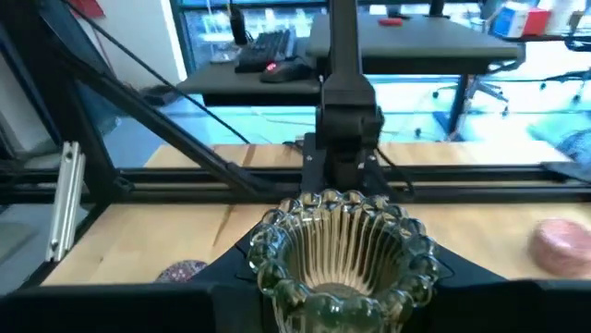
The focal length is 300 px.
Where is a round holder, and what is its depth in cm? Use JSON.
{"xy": [343, 263], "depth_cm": 9.0}
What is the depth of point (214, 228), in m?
0.40
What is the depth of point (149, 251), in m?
0.37
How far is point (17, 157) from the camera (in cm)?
218.1
